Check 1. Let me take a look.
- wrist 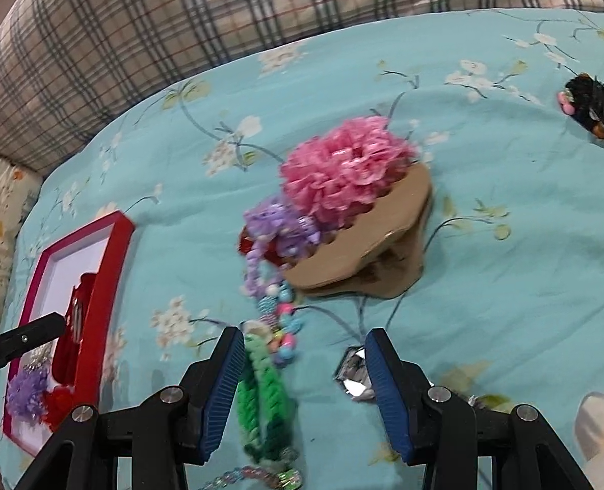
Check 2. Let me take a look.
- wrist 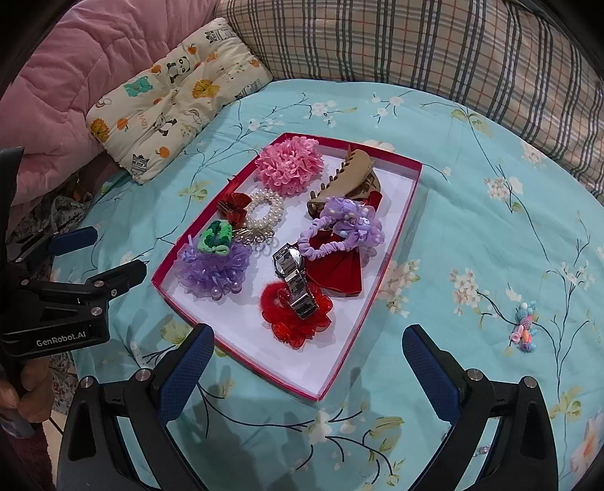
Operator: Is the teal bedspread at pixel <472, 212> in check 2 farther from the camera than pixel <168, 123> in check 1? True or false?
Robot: false
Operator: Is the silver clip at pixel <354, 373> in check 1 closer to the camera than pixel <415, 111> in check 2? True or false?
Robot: true
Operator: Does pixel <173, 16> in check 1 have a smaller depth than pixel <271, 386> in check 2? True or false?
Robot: false
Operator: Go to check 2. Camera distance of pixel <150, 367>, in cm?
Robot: 17.3
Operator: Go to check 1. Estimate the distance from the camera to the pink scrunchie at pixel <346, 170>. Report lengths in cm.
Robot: 19.4
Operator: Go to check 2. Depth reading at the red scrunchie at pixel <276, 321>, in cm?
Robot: 18.8
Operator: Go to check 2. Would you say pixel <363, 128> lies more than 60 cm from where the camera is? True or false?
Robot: false
